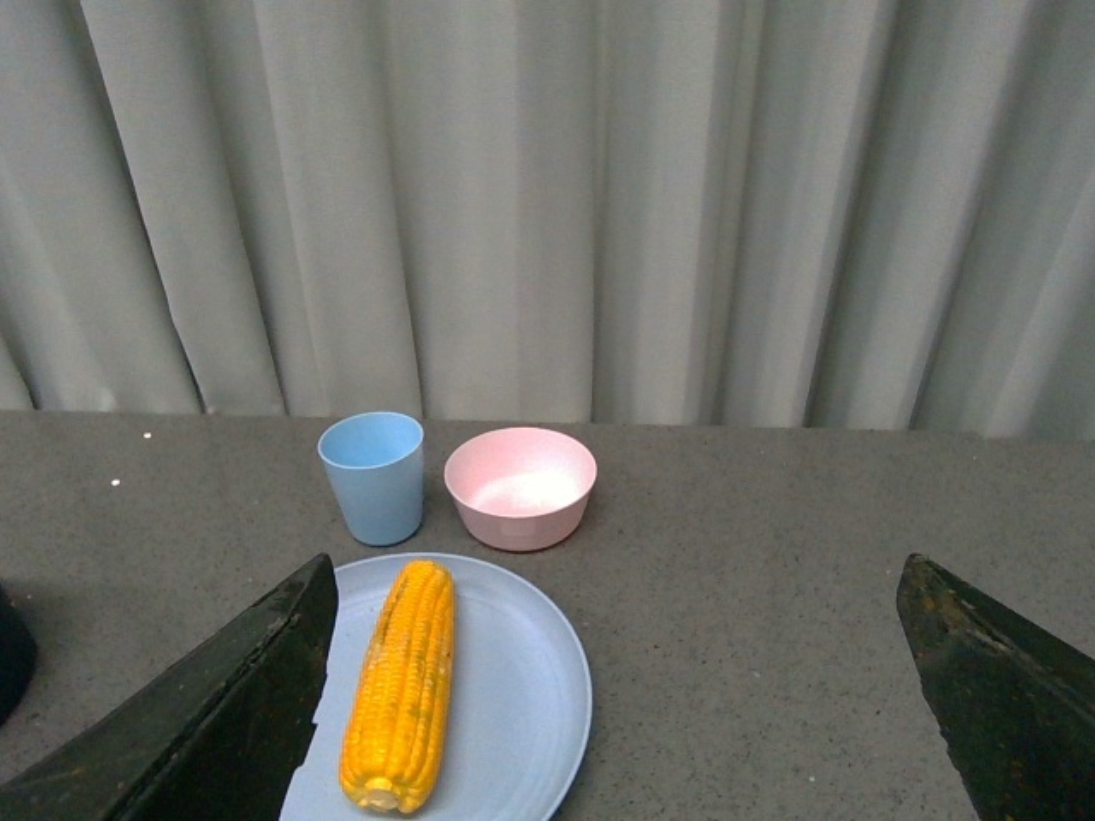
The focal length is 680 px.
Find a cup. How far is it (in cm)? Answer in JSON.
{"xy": [378, 443], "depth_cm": 54.1}
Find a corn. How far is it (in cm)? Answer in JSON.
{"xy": [394, 744], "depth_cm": 32.5}
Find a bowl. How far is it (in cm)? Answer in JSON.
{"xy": [519, 483], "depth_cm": 58.6}
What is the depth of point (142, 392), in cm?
69.3
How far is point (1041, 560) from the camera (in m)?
0.506
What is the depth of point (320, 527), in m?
0.547
